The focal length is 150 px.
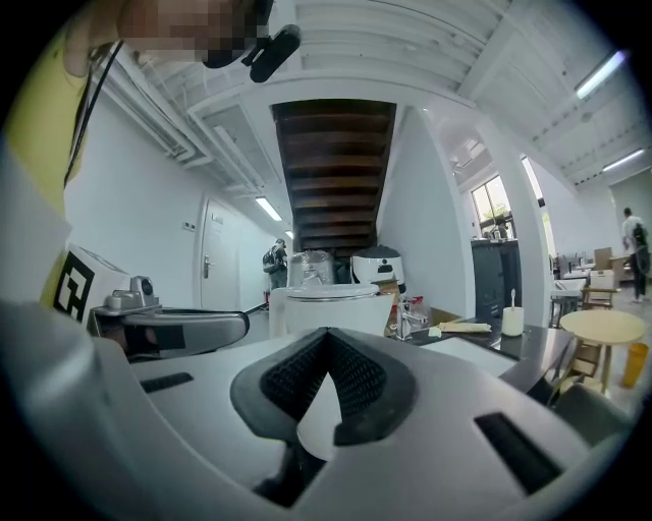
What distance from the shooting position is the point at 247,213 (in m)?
3.210

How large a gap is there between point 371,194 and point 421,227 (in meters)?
1.017

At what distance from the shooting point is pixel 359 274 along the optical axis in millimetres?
1642

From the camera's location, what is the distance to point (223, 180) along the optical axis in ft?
7.241

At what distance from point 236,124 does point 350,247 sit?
2510mm

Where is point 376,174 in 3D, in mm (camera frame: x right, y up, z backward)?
(636, 1094, -1849)

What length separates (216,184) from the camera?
212.0cm

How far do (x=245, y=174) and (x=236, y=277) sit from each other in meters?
1.894

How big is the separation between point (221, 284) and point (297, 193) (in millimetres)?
1936

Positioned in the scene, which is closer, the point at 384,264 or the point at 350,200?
the point at 384,264

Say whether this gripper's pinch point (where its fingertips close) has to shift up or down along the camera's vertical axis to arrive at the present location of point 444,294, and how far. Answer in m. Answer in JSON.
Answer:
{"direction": "down", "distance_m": 0.242}

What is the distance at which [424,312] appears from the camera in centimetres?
119.0

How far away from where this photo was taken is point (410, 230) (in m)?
1.535

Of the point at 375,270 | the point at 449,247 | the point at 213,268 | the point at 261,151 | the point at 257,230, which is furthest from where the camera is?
the point at 257,230

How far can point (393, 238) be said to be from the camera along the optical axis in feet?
6.444

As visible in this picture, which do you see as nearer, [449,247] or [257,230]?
[449,247]

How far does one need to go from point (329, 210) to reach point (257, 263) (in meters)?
2.408

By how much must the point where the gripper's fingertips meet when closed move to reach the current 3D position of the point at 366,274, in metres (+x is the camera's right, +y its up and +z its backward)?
(0.402, -0.126, -1.465)

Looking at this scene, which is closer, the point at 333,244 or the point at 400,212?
the point at 400,212

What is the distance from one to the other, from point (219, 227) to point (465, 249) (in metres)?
3.159

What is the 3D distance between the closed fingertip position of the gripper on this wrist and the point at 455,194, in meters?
1.321

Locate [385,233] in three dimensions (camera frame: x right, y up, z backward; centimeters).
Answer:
(86.0, 35.4, -222.0)

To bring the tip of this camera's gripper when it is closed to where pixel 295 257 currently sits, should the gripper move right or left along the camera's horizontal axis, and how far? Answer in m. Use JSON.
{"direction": "left", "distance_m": 0.351}

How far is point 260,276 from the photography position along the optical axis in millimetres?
3737

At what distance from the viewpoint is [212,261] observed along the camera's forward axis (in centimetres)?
208.9

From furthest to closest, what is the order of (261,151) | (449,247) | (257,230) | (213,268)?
(257,230), (213,268), (261,151), (449,247)

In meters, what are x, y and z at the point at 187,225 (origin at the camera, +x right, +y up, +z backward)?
(-1.872, 0.424, -1.620)
